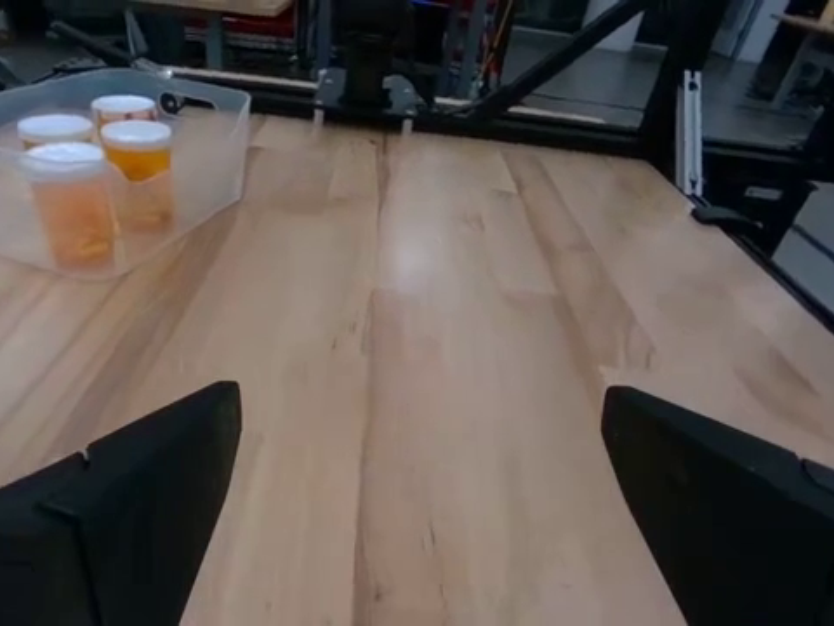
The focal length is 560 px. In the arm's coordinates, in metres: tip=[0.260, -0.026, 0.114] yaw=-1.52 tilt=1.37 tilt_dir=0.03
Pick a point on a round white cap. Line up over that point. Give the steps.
Round white cap: at (56, 162)
Spot straight below the gripper: below the picture
Error right in the picture ≈ -0.197 m
Error up in the picture ≈ 0.238 m
Picture right, in the arm's axes = (cos(yaw), sin(yaw)) = (cos(-1.52), sin(-1.52)) = (0.051, -0.999)
Picture up, in the arm's axes = (-sin(yaw), cos(yaw)) = (0.999, 0.051)
Move = error right · picture right + error up · picture up = -0.197 · (0.051, -0.999) + 0.238 · (0.999, 0.051) = (0.228, 0.209) m
Goal = tip + move = (0.260, -0.026) + (0.228, 0.209) = (0.488, 0.183) m
Length of the move = √(0.228² + 0.209²) = 0.309 m
Lined up to begin with (within 0.02 m)? 0.309 ≥ 0.02, so no
